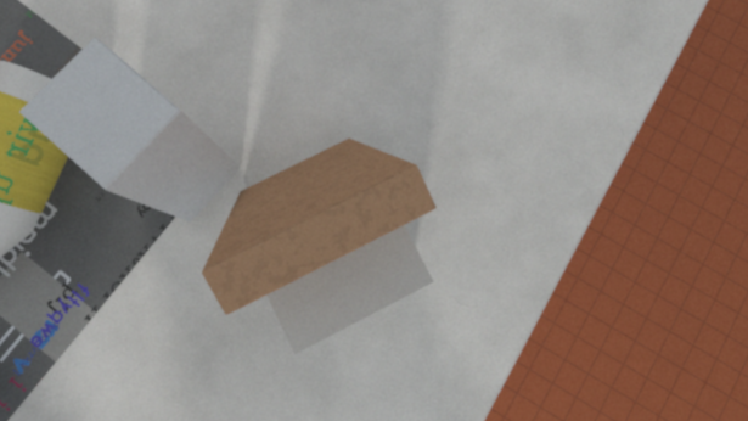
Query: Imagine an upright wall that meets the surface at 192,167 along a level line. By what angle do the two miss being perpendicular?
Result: 90 deg.
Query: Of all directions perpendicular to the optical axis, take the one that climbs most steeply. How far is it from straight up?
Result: 82 deg.
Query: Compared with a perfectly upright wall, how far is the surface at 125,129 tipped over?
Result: 90 deg.
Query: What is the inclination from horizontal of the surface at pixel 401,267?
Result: 0 deg.
